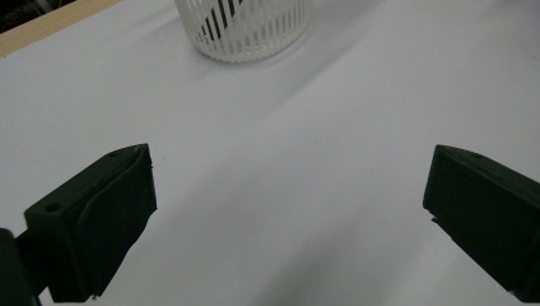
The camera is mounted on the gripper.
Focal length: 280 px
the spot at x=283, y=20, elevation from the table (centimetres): 3
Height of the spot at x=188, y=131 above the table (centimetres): 0
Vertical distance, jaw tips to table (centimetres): 7
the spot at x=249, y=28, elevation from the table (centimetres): 3
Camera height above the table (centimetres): 16
